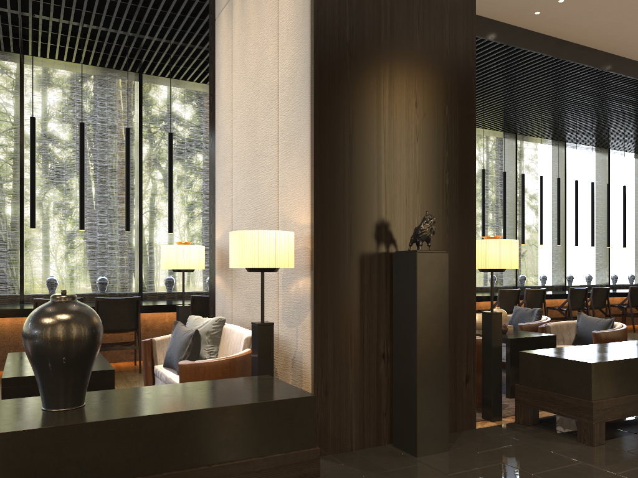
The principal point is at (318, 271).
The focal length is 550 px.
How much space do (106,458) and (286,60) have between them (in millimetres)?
2654

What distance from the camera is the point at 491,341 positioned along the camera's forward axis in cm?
399

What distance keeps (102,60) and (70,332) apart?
21.7ft

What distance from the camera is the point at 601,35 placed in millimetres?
7203

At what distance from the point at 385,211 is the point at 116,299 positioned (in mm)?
3543

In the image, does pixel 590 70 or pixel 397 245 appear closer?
pixel 397 245

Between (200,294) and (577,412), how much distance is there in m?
5.99

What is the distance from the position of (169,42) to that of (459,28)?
14.4ft

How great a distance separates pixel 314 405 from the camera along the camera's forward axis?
2528 millimetres

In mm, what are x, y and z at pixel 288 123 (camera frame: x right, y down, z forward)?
(-201, -967, 3599)

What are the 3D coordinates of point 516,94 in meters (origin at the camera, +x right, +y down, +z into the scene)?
(3.16, -2.84, 8.84)

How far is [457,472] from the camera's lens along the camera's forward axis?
2.98 m

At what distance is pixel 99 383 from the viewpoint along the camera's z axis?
318 cm

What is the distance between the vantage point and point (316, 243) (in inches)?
127

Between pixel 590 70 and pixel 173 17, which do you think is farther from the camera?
pixel 590 70

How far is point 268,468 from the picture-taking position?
7.87 feet

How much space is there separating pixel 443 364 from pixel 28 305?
16.7 ft

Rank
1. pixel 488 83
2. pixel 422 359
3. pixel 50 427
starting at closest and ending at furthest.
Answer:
pixel 50 427
pixel 422 359
pixel 488 83

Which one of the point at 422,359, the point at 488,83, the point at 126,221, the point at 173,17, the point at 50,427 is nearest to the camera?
the point at 50,427

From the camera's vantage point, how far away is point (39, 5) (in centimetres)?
636

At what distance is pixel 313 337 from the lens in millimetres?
3223

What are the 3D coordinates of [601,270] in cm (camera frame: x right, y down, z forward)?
(653, -3, 1274)

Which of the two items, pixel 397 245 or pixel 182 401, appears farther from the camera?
pixel 397 245
